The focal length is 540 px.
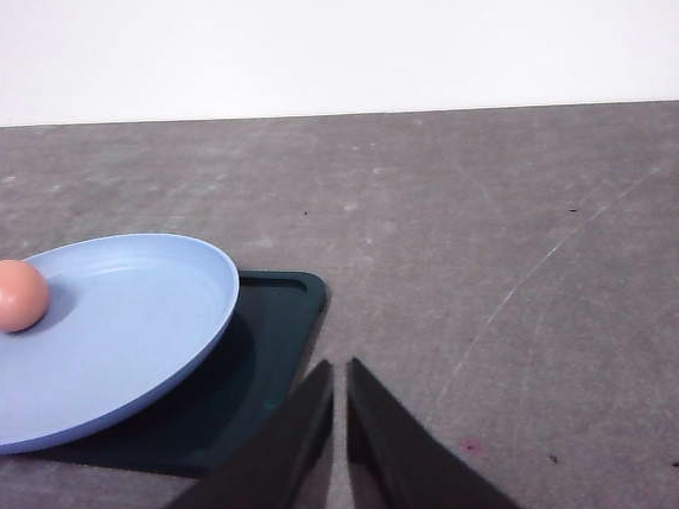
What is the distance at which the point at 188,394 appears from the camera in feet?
0.968

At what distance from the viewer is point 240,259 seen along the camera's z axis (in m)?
0.419

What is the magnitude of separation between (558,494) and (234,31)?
2.048 ft

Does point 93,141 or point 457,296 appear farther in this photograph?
point 93,141

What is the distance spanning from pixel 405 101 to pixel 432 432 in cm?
51.2

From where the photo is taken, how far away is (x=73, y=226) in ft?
1.613

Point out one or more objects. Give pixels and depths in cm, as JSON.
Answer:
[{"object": "plate", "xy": [175, 320], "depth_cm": 34.4}, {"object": "egg", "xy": [11, 297], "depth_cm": 32.8}]

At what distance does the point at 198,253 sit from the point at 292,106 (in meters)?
0.388

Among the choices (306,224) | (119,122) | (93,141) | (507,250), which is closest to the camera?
(507,250)

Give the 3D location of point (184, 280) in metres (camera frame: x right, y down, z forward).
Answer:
(-0.108, 0.018, 0.375)

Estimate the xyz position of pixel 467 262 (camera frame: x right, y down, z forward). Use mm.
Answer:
(93, 6, 390)

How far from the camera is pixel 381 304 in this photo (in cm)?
35.6

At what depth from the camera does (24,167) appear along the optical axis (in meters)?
0.633

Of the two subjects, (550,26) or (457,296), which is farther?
(550,26)

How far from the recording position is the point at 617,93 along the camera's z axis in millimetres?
652

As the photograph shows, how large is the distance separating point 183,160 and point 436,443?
22.70 inches

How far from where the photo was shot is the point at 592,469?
0.242 metres

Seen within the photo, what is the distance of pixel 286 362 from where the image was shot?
30.6cm
